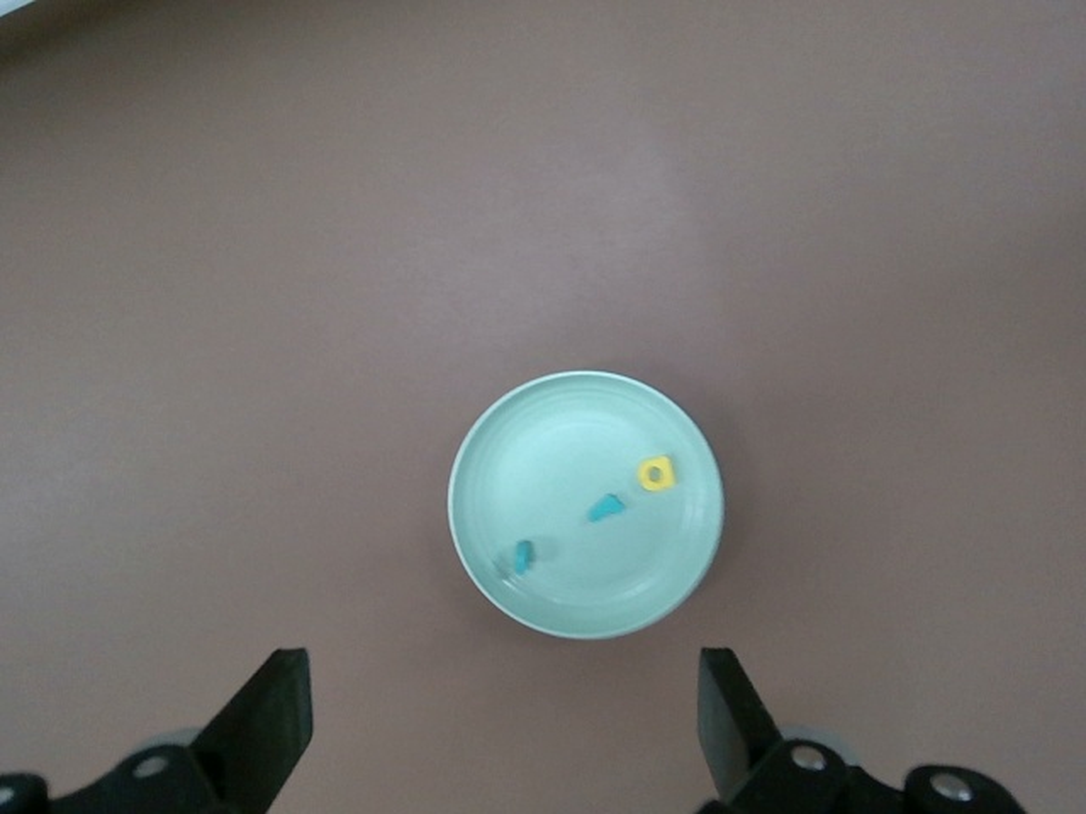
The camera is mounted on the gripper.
<question>what depth is the green plate at
(in mm)</question>
<answer>approx. 497 mm</answer>
<question>Does the green plate measure less than 400 mm from side to side? (Y/N)</question>
<answer>Y</answer>
